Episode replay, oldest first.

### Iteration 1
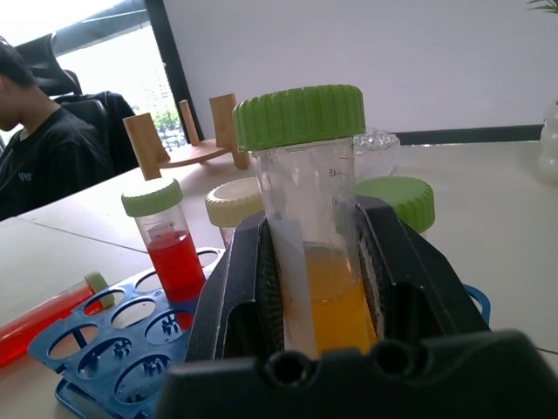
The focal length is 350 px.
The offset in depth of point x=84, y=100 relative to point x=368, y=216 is 1005 mm.
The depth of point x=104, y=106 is 1086 mm.

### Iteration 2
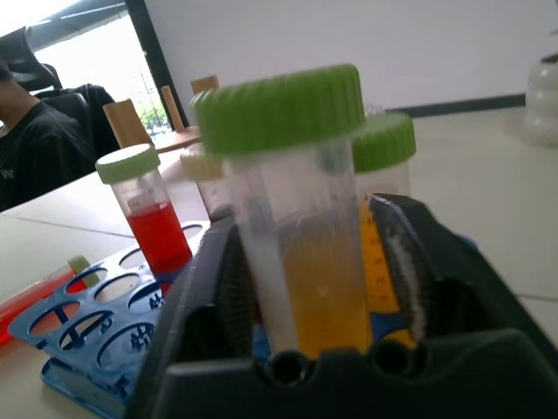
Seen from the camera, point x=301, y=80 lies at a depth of 64 mm.
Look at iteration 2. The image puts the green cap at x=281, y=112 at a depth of 65 mm.

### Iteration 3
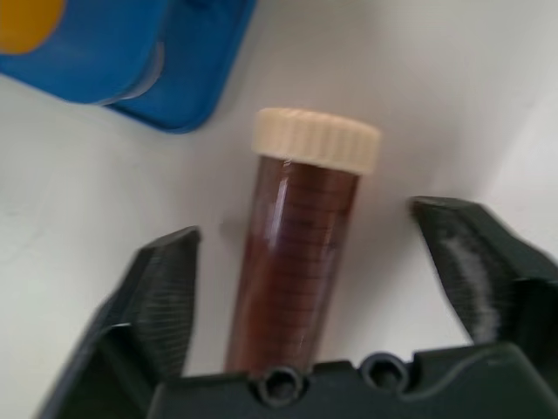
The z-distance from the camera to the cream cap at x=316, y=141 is 80 mm.
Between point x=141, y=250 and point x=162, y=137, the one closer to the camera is point x=141, y=250.
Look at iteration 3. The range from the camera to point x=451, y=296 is 81 mm.
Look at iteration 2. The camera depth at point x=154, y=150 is 198 mm.
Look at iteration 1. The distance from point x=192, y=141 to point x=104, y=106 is 524 mm.
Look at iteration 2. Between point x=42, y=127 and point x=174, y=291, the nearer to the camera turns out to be point x=174, y=291.
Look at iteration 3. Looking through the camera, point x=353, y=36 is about 96 mm away.
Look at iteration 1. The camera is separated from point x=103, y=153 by 987 mm.
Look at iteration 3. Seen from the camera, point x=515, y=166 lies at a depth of 97 mm.
